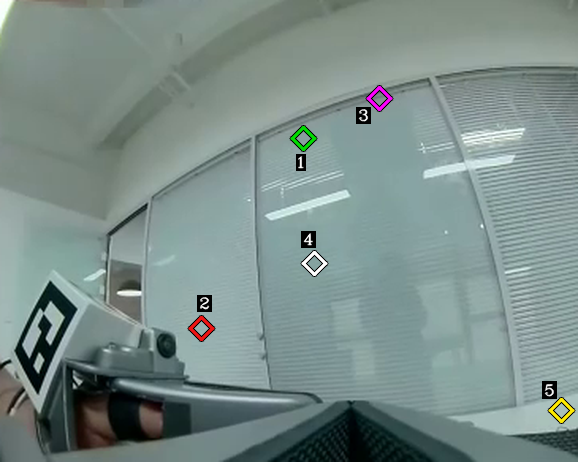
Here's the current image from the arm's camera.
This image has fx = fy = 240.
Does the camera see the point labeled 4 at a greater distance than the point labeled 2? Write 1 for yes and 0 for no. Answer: 0
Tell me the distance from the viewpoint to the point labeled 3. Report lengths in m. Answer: Looks like 1.16m.
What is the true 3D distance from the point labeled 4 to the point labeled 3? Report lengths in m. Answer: About 0.93m, straight-line.
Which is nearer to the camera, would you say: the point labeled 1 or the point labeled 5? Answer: The point labeled 5 sits closer.
